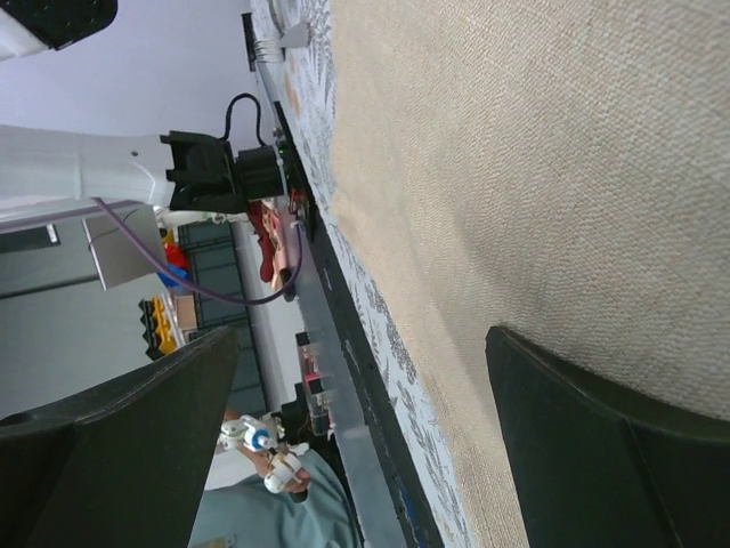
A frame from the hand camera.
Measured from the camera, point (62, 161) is 41.9 cm away.
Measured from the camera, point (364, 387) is 41.3 cm away.
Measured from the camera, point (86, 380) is 263.1 cm away.
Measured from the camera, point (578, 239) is 10.0 cm away.
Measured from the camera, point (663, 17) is 7.2 cm away.
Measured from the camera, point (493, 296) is 14.1 cm away.
